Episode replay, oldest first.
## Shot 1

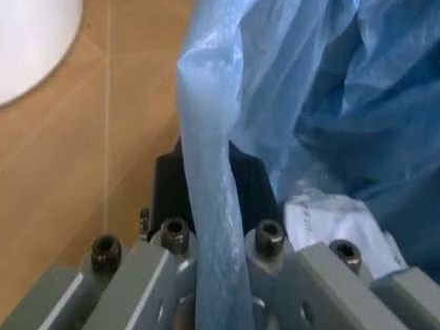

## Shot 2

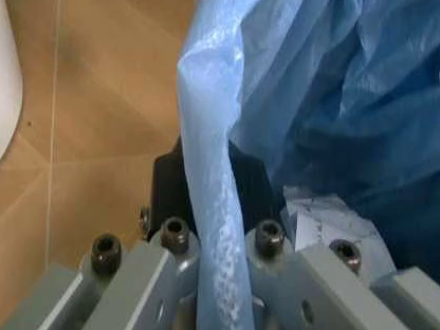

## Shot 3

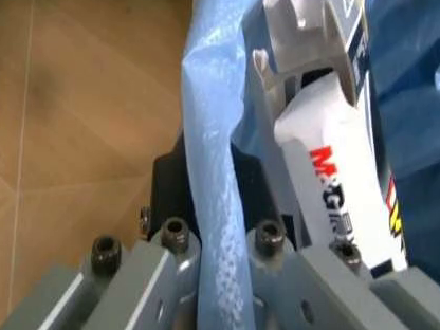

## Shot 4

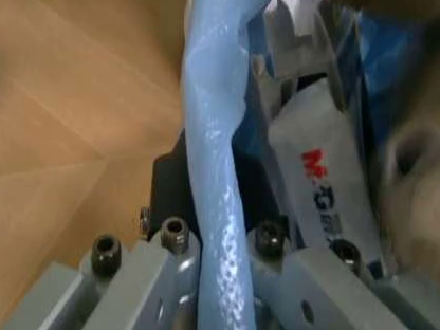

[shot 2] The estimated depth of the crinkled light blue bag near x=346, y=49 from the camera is 20.1 centimetres.
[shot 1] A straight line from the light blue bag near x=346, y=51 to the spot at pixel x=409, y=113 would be 4.9 centimetres long.
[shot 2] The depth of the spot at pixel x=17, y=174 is 45.7 centimetres.
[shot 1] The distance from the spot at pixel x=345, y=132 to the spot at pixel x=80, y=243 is 34.7 centimetres.
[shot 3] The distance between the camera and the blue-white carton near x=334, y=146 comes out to 10.5 centimetres.
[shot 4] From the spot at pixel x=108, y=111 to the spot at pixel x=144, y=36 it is 15.8 centimetres.
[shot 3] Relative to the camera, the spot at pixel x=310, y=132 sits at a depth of 10.5 centimetres.
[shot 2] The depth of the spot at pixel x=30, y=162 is 46.8 centimetres.
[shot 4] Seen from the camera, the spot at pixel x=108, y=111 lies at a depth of 55.1 centimetres.
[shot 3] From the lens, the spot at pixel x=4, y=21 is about 64.2 centimetres away.
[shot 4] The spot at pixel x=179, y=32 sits 67.3 centimetres from the camera.
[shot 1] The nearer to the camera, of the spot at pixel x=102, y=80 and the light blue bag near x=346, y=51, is the light blue bag near x=346, y=51.
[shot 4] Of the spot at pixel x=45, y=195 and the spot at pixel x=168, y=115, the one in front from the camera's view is the spot at pixel x=45, y=195.
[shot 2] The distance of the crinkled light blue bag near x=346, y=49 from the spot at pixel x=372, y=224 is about 9.9 centimetres.
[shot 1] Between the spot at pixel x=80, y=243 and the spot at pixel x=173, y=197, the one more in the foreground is the spot at pixel x=173, y=197.
